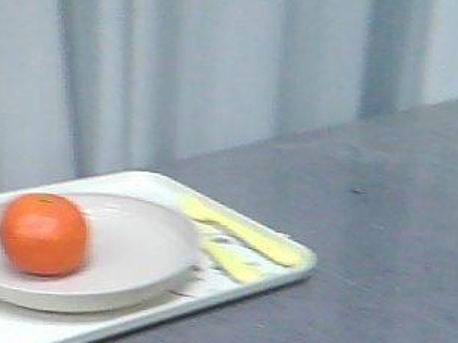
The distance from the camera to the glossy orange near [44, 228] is 0.532 m.
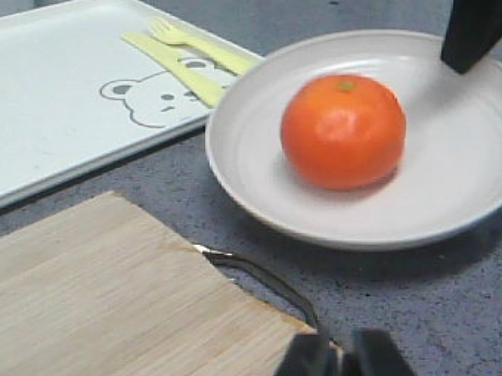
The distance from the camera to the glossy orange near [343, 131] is 0.389 m.
